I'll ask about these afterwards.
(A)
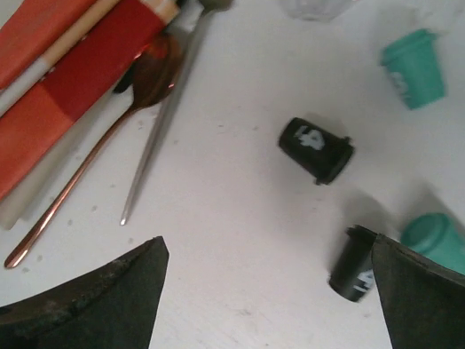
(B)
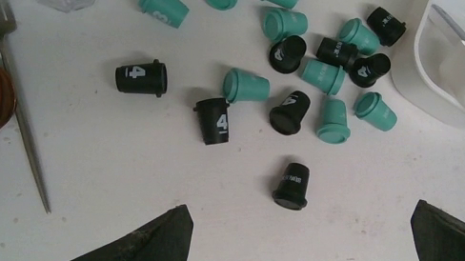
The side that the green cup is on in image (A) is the right.
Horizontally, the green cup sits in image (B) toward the right.
